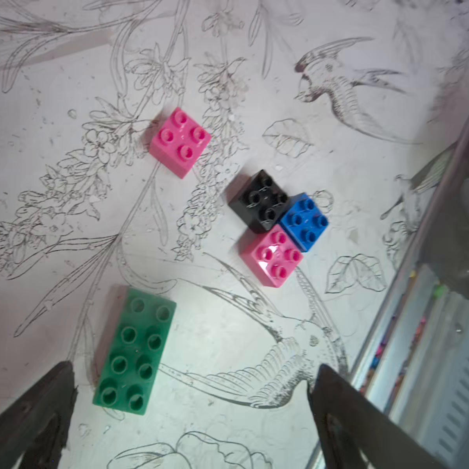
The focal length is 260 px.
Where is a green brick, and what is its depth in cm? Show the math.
Location: (134, 351)
Edge pixels: (110, 345), (160, 360)
Apparent size = sqrt((160 - 110)^2 + (360 - 345)^2) = 52 px
Actual size: about 3.2 cm
Distance from the camera = focal length * actual size / apparent size = 260 * 3.2 / 52 = 16.0 cm
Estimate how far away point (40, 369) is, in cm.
16.2
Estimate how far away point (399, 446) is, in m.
0.061
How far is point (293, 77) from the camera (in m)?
0.240
